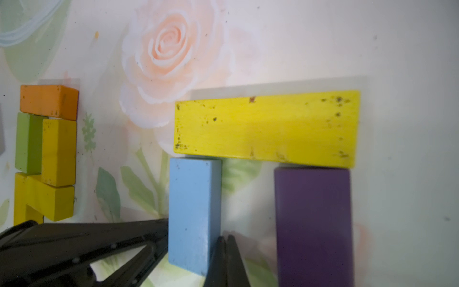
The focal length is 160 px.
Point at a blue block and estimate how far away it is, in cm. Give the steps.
Position in the image: (195, 185)
Opposite edges: (193, 272), (195, 159)
Apparent size = √((195 - 193)² + (272 - 159)²) = 113 px
Physical size ≈ 6.0 cm
Depth = focal length × physical size / apparent size = 160 × 6.0 / 113 = 8.5 cm
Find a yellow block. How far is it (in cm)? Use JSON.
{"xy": [302, 128], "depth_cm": 6.9}
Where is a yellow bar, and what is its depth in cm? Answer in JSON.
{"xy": [50, 199], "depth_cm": 15.4}
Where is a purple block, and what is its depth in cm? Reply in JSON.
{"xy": [313, 191], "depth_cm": 6.8}
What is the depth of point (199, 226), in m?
0.090
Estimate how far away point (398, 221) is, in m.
0.069
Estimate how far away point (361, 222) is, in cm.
7.4
